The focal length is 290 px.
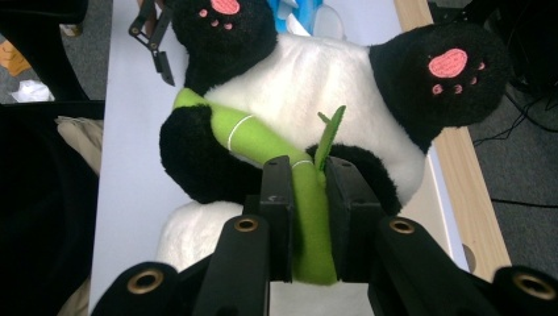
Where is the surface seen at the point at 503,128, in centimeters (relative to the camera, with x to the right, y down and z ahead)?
(112.4, -14.8, 141.9)

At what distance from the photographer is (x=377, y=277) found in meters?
0.072

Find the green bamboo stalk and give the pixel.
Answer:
[263,141]

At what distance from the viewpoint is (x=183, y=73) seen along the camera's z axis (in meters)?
0.441

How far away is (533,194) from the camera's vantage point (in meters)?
1.337

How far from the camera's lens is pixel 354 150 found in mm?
144

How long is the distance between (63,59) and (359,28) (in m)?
0.571

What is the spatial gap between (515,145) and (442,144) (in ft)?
4.038

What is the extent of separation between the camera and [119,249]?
0.355m

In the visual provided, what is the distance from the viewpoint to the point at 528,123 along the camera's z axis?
1.454 metres

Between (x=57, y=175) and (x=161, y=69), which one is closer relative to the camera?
(x=161, y=69)

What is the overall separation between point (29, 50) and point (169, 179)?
14.75 inches

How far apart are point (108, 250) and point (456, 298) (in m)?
0.399

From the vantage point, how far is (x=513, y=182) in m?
1.341

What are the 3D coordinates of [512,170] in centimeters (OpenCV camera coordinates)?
(111.9, 6.0, 135.8)

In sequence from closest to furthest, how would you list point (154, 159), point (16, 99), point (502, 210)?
point (154, 159), point (16, 99), point (502, 210)

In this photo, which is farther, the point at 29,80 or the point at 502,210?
the point at 502,210

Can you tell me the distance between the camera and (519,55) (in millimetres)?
1390
